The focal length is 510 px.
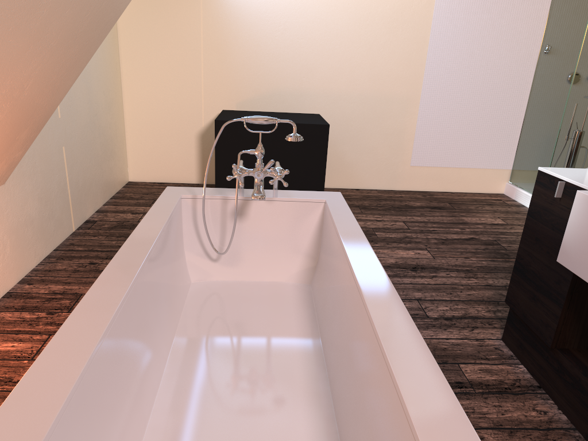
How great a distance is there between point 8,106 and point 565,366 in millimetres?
2341

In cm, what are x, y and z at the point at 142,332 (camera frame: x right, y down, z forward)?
(-43, 26, 146)

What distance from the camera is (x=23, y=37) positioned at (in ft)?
5.32

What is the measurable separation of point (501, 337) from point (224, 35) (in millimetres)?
3605

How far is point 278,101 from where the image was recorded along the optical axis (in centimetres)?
489

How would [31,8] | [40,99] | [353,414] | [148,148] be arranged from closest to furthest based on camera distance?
[353,414] → [31,8] → [40,99] → [148,148]

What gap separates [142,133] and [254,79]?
120 cm

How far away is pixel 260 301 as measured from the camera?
6.83 ft

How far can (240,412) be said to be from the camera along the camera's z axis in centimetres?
144

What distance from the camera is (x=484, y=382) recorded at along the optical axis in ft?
7.01

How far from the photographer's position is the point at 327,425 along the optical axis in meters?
1.41

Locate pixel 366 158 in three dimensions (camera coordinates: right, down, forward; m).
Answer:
(0.73, -0.83, 5.14)

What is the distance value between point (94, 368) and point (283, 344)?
0.84 metres

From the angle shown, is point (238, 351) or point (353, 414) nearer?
point (353, 414)

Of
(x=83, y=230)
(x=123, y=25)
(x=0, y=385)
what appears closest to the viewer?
(x=0, y=385)

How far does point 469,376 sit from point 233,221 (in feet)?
3.97

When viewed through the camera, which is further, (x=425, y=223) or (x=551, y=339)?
(x=425, y=223)

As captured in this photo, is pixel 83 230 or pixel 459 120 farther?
pixel 459 120

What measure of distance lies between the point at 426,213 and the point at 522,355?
234 centimetres

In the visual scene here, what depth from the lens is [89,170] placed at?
3.93m

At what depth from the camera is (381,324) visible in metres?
1.19

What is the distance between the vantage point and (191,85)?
4.80 meters

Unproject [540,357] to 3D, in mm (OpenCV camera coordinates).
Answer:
(1031, 489, 2132)
